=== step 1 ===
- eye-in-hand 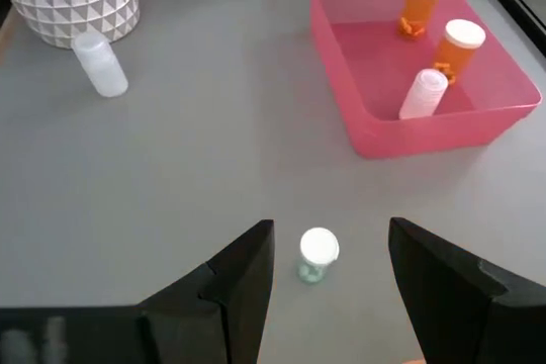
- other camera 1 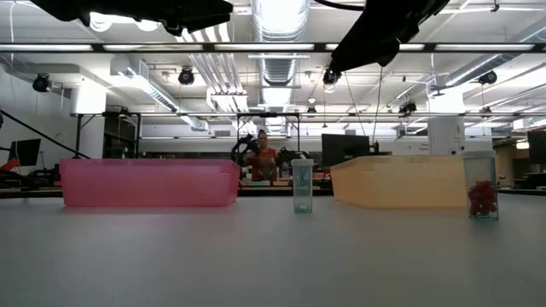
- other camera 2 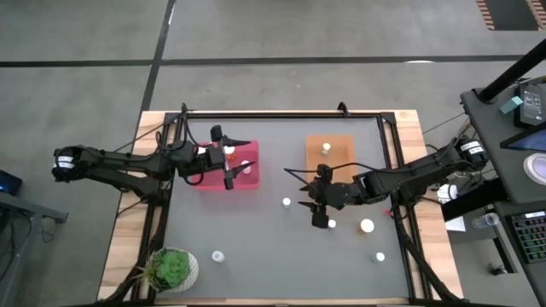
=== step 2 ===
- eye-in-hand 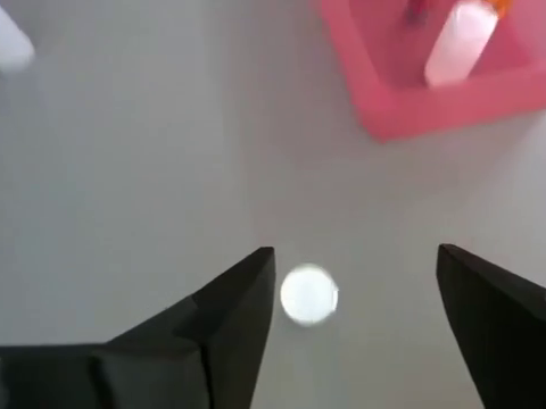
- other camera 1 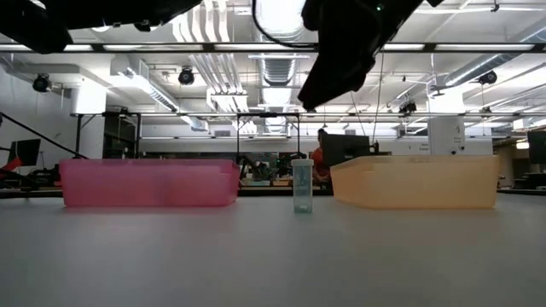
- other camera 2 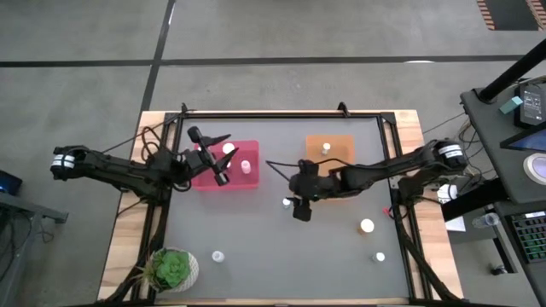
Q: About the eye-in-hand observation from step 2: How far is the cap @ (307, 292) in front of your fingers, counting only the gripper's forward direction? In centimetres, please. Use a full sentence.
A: The approach-axis offset between the TCP and the cap @ (307, 292) is 5.0 centimeters.
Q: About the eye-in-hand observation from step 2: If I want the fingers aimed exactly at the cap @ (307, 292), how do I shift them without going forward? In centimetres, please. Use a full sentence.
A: The gripper is lined up with the cap @ (307, 292) once it moves 2.1 centimeters left and 4.4 centimeters down.
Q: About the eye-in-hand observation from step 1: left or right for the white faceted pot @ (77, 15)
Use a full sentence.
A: Relative to my fingers, the white faceted pot @ (77, 15) is on my left.
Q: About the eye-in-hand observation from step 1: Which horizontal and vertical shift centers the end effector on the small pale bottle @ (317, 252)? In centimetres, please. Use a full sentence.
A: Getting the TCP in line with the small pale bottle @ (317, 252) takes 0.4 centimeters left and 6.7 centimeters down.
